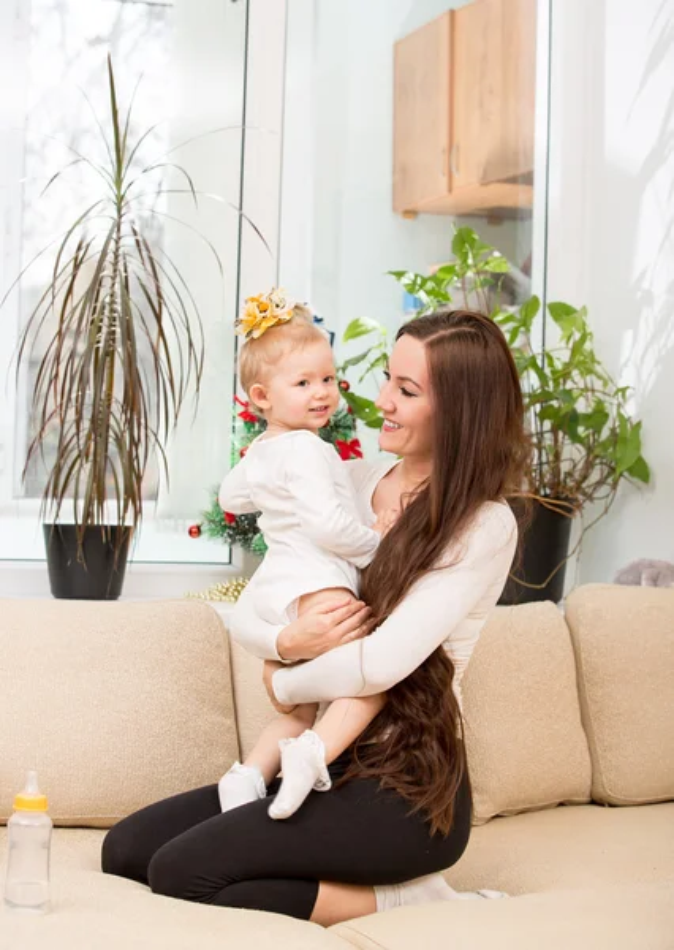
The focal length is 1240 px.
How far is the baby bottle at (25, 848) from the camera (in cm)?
172.1
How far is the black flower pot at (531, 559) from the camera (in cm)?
310.5
